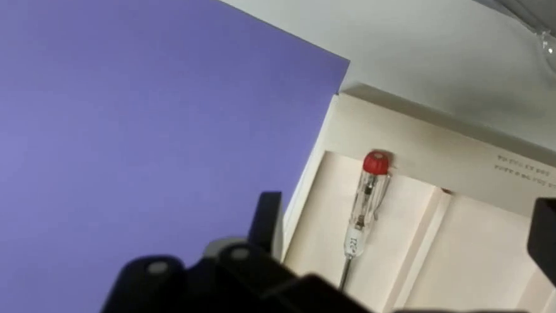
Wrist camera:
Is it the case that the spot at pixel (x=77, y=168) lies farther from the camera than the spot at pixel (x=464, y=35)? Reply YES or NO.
YES
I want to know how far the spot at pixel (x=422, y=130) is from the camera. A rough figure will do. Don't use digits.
twenty-seven centimetres
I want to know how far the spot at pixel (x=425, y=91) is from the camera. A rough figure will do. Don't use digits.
twenty-nine centimetres
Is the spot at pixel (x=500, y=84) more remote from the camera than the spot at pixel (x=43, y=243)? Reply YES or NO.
NO
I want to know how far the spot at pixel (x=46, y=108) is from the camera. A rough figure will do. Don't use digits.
thirty-two centimetres
